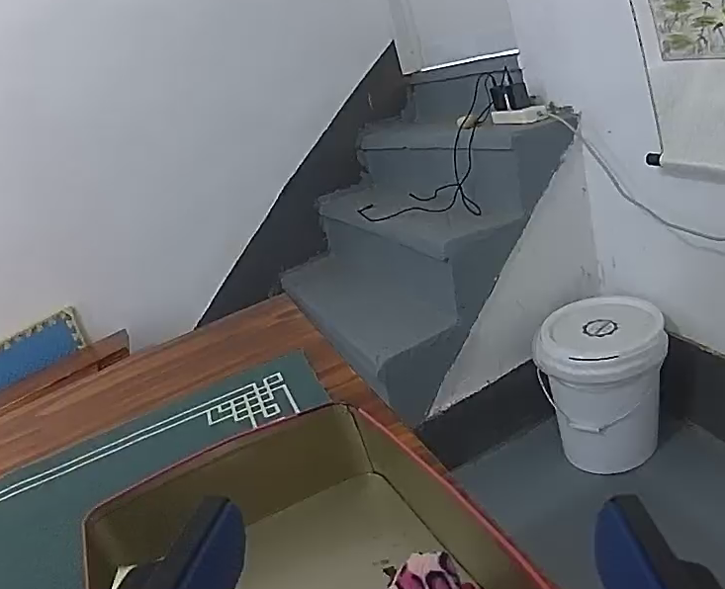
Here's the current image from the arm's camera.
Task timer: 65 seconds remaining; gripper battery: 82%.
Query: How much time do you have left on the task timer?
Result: 65 seconds.
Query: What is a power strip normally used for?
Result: Plugging in several electrical devices.
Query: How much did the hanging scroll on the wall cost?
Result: I can't tell its price from the photo.
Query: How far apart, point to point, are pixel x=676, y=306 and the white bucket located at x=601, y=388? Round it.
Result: 0.3 meters.
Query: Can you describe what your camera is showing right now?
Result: I see an open box with a patterned pink item inside, resting on a wooden table with a green mat. Beyond the table, grey steps lead up to a door, with black cables and a power strip on them. A white lidded bucket stands on the grey floor to the right, and part of a hanging scroll is on the wall.
